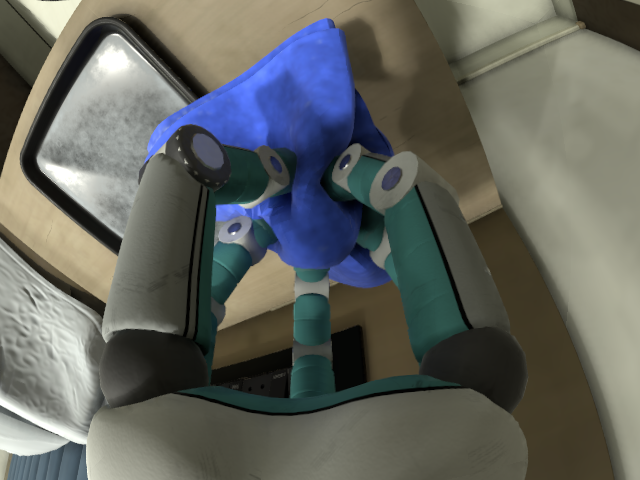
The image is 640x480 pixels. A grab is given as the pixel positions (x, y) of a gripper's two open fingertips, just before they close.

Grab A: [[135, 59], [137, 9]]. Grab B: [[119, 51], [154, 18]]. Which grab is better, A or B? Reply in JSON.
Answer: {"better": "B", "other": "off_balance"}

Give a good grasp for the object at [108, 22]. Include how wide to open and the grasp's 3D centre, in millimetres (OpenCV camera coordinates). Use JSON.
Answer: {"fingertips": [[41, 87], [65, 112]], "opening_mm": 35, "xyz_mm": [-227, -119, 187]}

